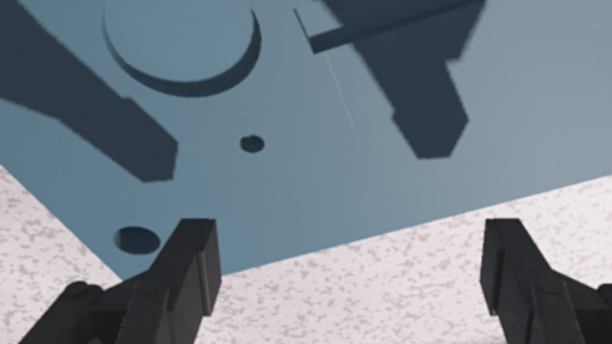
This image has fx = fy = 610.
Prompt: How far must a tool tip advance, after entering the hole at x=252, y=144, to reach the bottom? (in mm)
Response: 4 mm

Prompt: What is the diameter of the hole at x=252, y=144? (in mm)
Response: 7 mm

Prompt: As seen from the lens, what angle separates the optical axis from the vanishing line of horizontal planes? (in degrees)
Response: 44 deg

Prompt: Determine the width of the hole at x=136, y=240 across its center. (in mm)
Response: 14 mm

